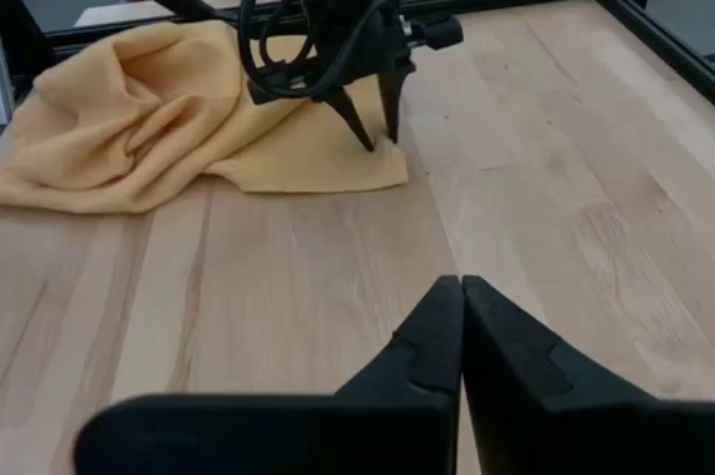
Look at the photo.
the towel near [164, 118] distance along gripper axis: 33.8 centimetres.
sideways alignment to the towel: 24.1 centimetres left.
